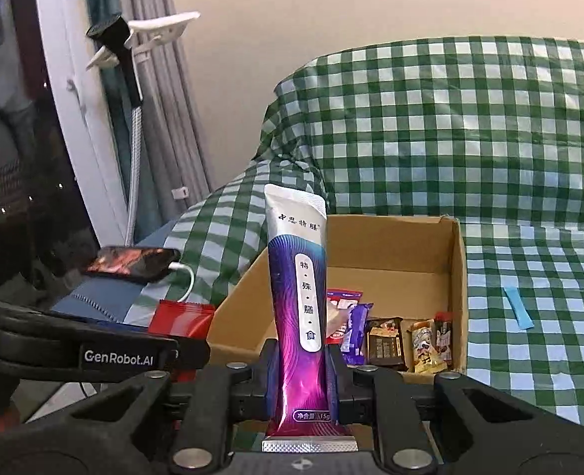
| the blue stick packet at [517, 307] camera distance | 515mm |
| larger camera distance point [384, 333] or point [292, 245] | Point [384, 333] |
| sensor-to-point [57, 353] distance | 107mm |
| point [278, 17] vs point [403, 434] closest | Point [403, 434] |
